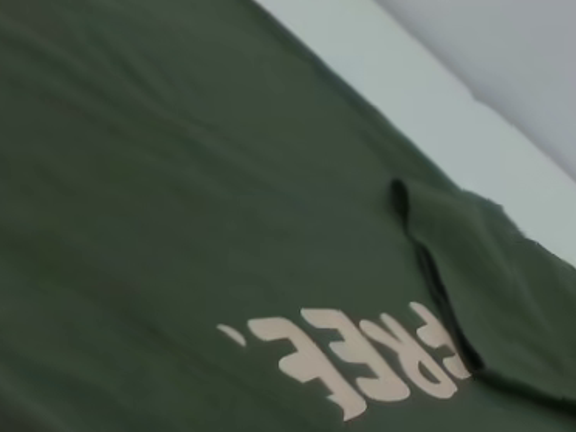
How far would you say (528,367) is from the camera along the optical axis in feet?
1.636

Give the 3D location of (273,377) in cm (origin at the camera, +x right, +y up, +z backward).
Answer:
(-0.5, -6.1, -35.2)

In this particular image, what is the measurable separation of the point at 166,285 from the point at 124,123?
0.120 meters

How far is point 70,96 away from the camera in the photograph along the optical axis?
43.6 centimetres

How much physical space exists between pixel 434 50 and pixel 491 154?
24.6cm

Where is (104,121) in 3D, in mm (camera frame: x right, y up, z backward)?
(-85, 44, -436)

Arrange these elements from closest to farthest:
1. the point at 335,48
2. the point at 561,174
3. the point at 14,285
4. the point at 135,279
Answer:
the point at 14,285
the point at 135,279
the point at 335,48
the point at 561,174

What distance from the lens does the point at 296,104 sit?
62.9 centimetres

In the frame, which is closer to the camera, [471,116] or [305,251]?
[305,251]

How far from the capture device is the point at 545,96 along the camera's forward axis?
99.0 cm

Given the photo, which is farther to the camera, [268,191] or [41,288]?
[268,191]

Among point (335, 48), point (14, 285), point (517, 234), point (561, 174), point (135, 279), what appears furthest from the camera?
point (561, 174)

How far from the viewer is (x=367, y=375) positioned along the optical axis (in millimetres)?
399

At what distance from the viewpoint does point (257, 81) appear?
61.9cm

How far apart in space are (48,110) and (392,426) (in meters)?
0.199

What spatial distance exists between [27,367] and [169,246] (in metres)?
0.119

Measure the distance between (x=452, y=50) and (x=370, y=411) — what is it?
729mm

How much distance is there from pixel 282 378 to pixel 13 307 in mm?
111

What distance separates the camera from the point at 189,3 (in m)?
0.664

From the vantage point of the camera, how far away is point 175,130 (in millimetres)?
477

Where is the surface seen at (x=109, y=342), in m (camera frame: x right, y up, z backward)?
(-0.059, -0.042, -0.306)

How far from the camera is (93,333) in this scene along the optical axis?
12.00 inches
